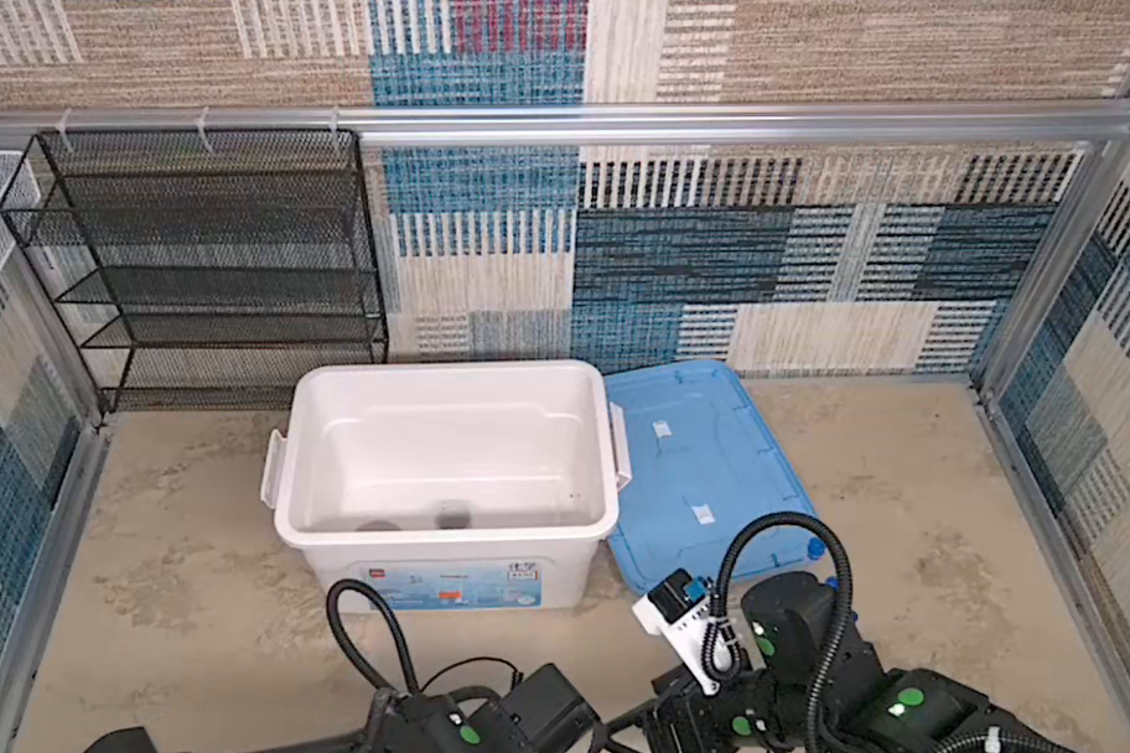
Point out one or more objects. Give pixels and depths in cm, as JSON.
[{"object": "white plastic storage bin", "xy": [418, 484], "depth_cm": 112.0}, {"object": "black wire shelf rack", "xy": [181, 268], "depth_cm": 112.2}]
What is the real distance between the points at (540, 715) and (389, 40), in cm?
66.5
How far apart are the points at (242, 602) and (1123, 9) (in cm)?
108.2
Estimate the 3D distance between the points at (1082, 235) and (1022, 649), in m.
0.49
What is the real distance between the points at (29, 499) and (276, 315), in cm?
36.7
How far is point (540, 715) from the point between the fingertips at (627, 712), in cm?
15.9
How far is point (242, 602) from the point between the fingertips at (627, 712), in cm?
46.8
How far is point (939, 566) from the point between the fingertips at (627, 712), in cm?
47.3
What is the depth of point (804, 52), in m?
0.94
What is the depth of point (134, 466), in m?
1.17
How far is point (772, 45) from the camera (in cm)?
94.1
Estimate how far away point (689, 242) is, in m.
1.13
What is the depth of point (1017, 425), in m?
1.24
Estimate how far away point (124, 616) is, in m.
1.02
